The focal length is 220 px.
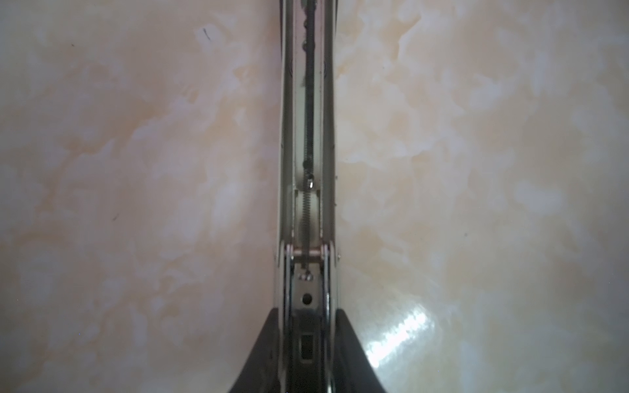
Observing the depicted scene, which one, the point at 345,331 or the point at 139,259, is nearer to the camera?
the point at 345,331

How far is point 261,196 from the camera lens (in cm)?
11.2

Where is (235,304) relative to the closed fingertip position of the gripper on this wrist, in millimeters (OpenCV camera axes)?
(-34, -1, 14)

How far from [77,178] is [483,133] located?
210mm

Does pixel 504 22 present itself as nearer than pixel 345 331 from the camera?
No

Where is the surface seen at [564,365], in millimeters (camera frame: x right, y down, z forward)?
(128, 79, 109)

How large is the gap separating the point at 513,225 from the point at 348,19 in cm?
13.3

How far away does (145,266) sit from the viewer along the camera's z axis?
0.11 meters

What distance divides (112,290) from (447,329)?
0.17 meters

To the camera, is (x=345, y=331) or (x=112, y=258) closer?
(x=345, y=331)

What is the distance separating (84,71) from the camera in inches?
4.50

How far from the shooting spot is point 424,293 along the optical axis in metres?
0.11

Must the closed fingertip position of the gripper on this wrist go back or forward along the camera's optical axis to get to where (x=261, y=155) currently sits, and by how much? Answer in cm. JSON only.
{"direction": "forward", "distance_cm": 1.9}

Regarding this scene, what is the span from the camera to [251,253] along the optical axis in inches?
4.33

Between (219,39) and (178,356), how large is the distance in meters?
0.15

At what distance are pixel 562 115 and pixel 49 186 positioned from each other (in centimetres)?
26.8

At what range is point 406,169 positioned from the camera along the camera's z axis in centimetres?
11.4

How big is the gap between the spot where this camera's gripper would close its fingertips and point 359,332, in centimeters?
3.3

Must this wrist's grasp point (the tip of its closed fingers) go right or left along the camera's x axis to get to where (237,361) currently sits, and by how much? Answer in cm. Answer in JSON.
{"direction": "left", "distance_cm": 3.3}

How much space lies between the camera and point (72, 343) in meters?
0.11

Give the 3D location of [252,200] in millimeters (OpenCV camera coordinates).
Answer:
(-27, 2, 112)

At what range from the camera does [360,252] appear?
11.1 centimetres

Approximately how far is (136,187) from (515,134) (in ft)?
0.65

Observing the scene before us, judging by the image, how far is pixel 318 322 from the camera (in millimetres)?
81

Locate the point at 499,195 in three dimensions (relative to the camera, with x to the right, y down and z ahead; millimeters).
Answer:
(100, 0, 114)
